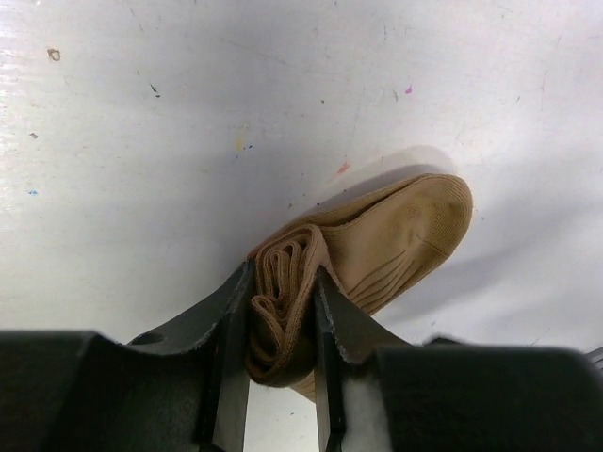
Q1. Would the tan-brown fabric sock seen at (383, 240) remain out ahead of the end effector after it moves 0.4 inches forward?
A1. yes

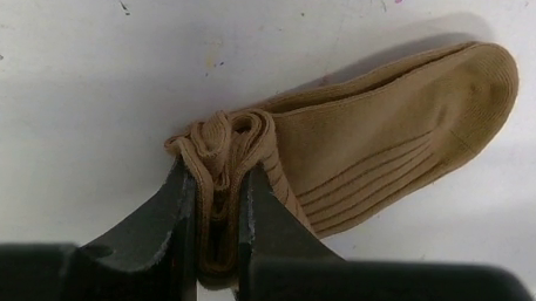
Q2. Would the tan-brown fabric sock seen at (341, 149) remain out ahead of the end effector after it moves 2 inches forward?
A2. no

